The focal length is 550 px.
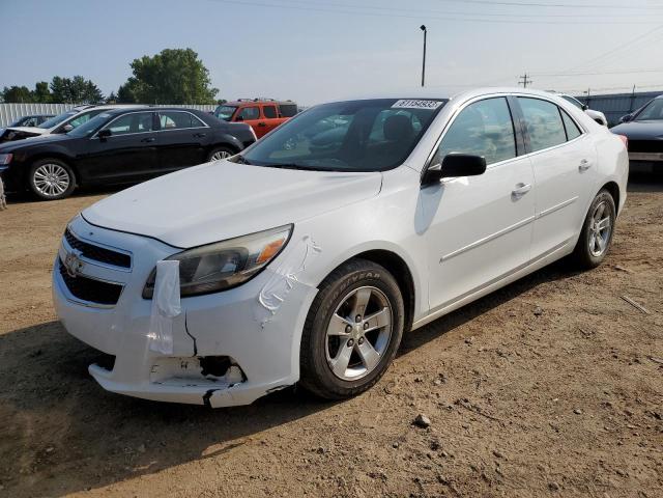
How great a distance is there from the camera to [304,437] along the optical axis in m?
2.61

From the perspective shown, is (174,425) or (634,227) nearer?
(174,425)

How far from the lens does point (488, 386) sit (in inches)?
119

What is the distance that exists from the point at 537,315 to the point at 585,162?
1.37 m

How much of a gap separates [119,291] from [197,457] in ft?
2.74

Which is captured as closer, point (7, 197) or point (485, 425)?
point (485, 425)

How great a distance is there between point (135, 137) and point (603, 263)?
320 inches

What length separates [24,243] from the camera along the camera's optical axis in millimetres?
6480

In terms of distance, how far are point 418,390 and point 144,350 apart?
147 centimetres

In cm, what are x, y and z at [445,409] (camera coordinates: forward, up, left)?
(280, -82, -59)

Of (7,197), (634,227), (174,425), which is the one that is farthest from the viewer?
(7,197)

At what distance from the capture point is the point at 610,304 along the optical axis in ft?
13.6

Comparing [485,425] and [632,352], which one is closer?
[485,425]

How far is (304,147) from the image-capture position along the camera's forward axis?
3.74m

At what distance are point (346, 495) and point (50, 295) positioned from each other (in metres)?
3.44

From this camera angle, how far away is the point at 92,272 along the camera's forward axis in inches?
102

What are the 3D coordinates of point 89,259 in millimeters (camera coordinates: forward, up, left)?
(2652, -53, 1177)

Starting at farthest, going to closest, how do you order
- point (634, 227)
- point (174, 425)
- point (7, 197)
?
1. point (7, 197)
2. point (634, 227)
3. point (174, 425)

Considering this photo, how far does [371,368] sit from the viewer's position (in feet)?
9.68

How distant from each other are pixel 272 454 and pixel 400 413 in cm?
69

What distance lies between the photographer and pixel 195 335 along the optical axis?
7.79ft

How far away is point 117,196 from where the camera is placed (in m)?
3.28

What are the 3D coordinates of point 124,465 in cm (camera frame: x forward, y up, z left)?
(244, -97, 93)
